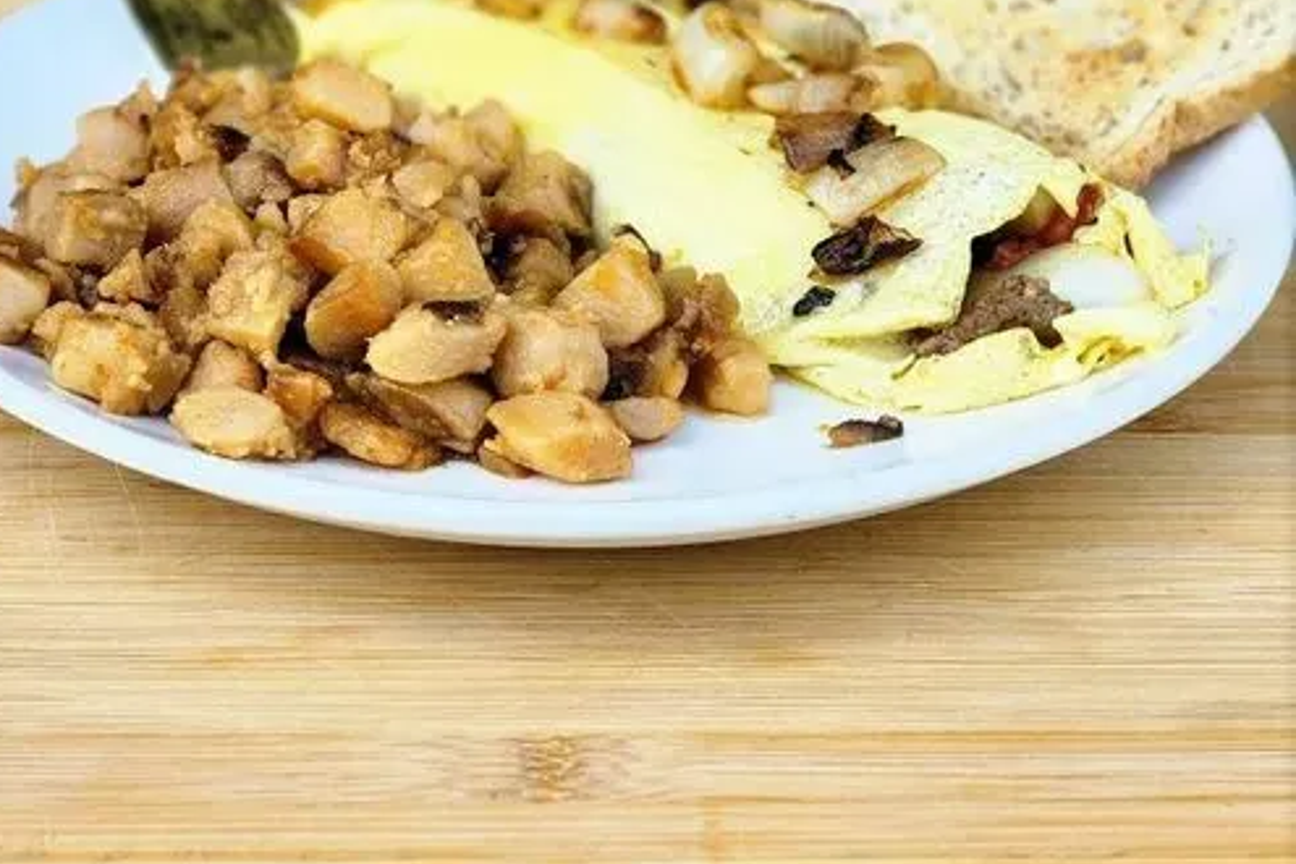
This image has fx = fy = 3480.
- The sliced onion at (1087, 276) — depth? (in metres) Tell me briefly.
- 0.622 m.
- What depth would a depth sensor at the camera report for the omelette at (776, 202)? (in metres) Answer in a sentence.
- The depth is 0.636 m.
- Estimate, in the real 3D scene, the distance from the omelette at (776, 202) to the sliced onion at (1087, 276). (in metres) Tell me briefly.
- Best guess: 0.058 m.
- Can you tell me whether the diced home fries at (352, 281) or point (1171, 82) is closer to the camera? Answer in a sentence.
- The diced home fries at (352, 281) are nearer.
- Please report the distance between the lens and the crispy potato piece at (561, 435). (in metres) Tell me briefly.
- Depth: 0.566 m.
- Is the gap between the camera and point (205, 268) smaller than 0.9 m?
- Yes.
